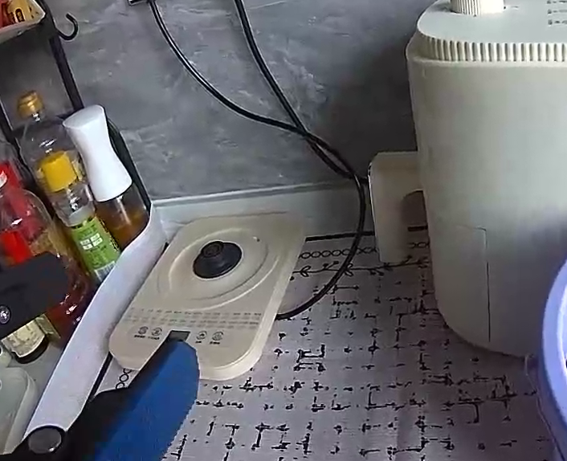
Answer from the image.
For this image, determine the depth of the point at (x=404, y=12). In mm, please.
428 mm
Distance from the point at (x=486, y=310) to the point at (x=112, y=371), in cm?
37.2 cm
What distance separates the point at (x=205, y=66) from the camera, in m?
0.515 m
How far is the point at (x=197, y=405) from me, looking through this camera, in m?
0.424 m
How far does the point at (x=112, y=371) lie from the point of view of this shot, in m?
0.485 m
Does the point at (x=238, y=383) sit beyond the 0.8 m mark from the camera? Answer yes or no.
No
